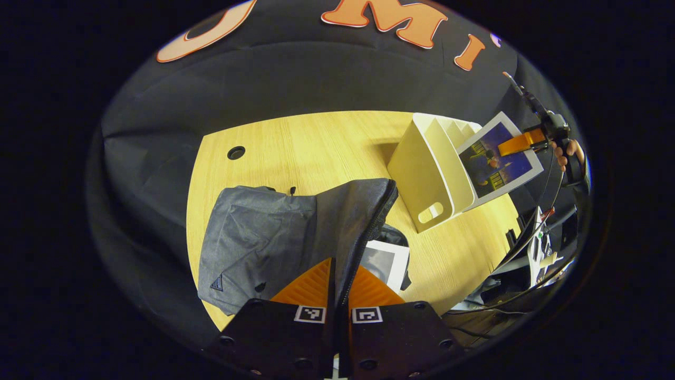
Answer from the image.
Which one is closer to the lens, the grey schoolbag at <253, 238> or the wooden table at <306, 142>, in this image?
the grey schoolbag

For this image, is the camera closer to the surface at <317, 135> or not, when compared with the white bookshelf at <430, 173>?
nope

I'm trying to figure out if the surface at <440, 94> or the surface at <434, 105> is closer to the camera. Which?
the surface at <440, 94>

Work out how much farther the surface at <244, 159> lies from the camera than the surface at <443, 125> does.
2.9 inches

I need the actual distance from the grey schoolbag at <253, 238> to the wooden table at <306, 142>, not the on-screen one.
13.3 inches

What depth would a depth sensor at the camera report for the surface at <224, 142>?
17.6 inches

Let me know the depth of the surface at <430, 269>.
13.3 inches

